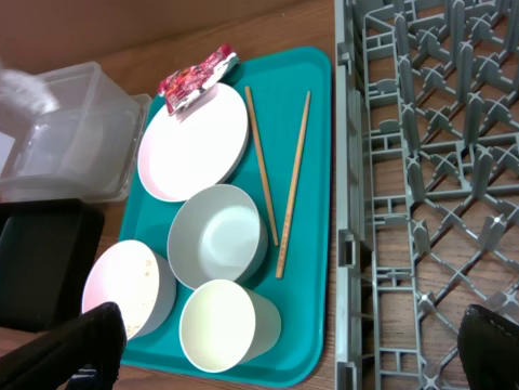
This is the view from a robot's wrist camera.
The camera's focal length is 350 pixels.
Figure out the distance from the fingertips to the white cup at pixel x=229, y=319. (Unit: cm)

Distance is 23.3 centimeters.

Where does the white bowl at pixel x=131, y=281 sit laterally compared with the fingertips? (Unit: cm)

Roughly 20.8 centimeters to the left for the white bowl at pixel x=131, y=281.

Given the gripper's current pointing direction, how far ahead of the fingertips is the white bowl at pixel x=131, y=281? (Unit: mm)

292 millimeters along the approach axis.

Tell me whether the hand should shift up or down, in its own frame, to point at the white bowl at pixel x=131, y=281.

In the end effector's frame, the vertical direction toward the white bowl at pixel x=131, y=281 is down.

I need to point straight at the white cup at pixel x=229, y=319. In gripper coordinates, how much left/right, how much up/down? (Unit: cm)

In the gripper's frame, pointing the fingers straight at the white cup at pixel x=229, y=319 calls for a shift of 5.4 centimeters to the left and 15.7 centimeters down.

